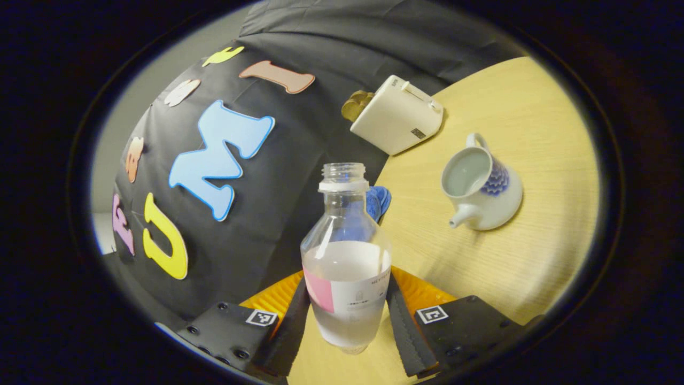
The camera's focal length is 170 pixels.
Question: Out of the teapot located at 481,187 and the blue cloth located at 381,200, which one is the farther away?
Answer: the blue cloth

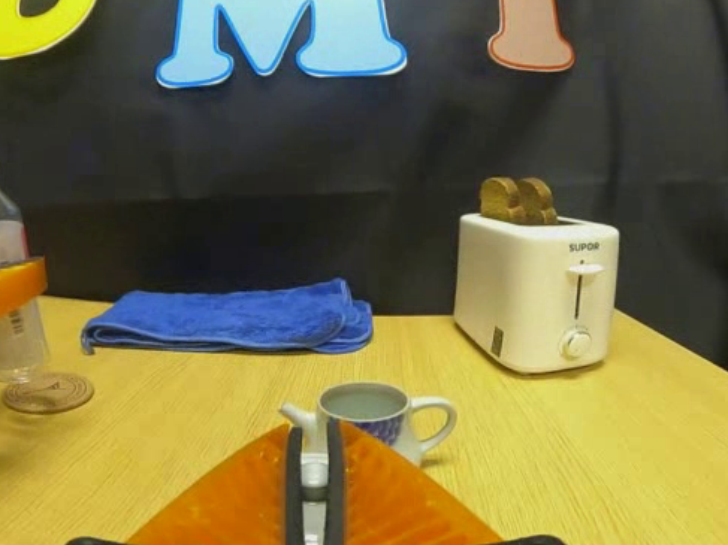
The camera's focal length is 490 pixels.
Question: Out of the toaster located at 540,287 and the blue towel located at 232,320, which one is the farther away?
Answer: the blue towel

